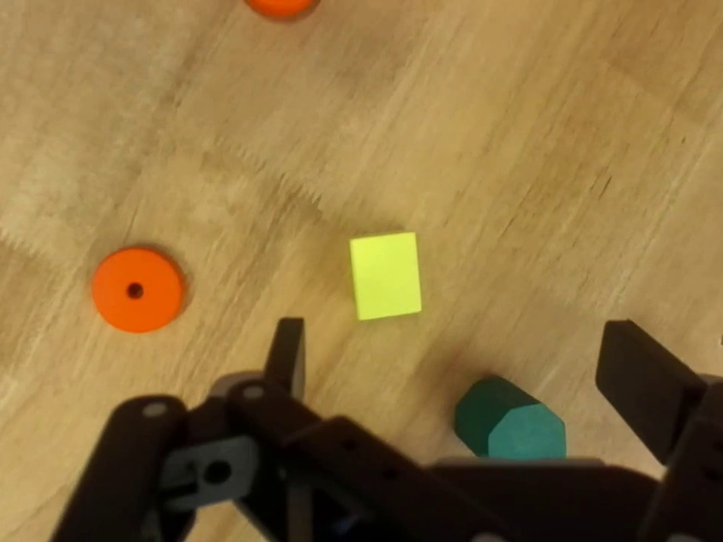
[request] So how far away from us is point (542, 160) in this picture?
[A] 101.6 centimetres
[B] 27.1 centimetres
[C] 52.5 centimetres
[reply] [B] 27.1 centimetres
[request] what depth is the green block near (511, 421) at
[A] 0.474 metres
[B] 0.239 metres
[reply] [B] 0.239 metres
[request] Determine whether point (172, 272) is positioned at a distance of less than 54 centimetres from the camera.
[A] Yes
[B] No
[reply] [A] Yes
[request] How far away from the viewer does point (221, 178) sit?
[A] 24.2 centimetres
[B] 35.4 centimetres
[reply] [A] 24.2 centimetres
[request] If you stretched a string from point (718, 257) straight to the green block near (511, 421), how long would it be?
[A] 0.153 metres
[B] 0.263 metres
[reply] [A] 0.153 metres
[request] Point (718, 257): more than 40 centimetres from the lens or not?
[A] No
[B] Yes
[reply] [A] No
